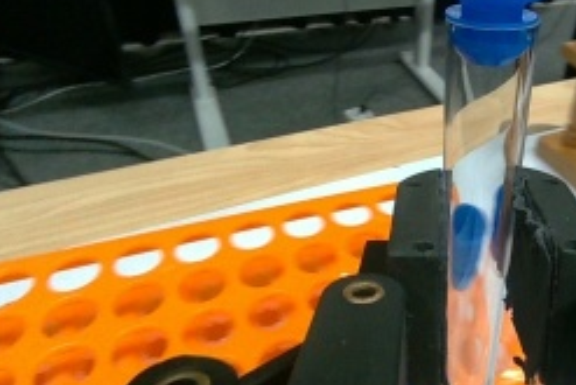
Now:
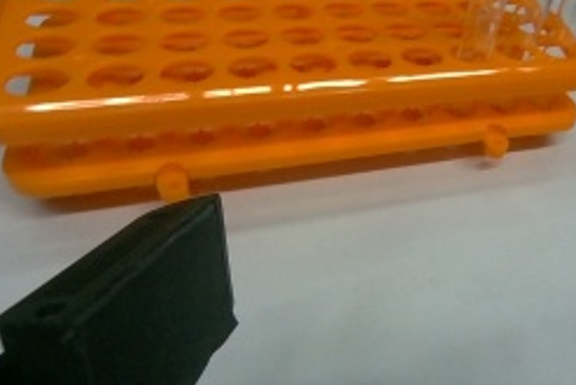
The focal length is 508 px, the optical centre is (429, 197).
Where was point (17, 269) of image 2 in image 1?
out of view
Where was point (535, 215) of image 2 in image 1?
out of view
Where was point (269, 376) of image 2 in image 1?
out of view
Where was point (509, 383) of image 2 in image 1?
out of view
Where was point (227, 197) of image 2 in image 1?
out of view
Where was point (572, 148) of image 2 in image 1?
out of view
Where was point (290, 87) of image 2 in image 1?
out of view
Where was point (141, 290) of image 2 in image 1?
on the gripper
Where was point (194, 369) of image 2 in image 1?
on the gripper
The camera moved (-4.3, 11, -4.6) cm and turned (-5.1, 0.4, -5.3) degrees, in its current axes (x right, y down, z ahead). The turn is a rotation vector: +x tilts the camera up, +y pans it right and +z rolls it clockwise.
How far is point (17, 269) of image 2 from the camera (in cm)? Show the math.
Match in image 1: out of view, so can't triangulate
Estimated depth ≈ 16.8 cm
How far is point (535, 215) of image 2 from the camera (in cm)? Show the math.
Match in image 1: out of view, so can't triangulate
Estimated depth ≈ 22.4 cm
